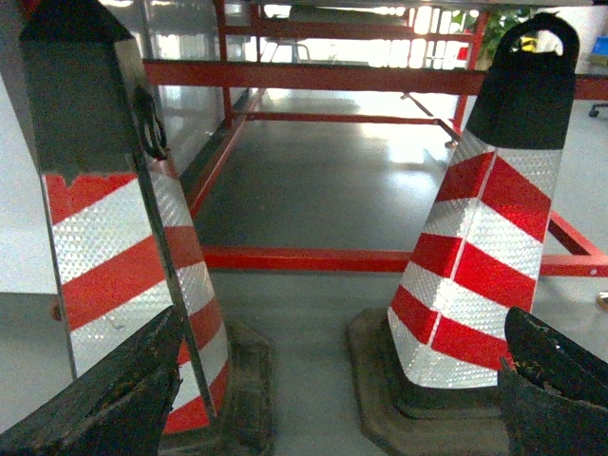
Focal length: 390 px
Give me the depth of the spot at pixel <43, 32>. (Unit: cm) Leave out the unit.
35.0

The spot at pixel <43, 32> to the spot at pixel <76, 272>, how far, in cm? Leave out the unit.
24.7

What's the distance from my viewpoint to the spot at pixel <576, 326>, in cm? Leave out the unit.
93.2

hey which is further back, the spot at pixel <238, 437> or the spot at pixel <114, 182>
spot at pixel <238, 437>

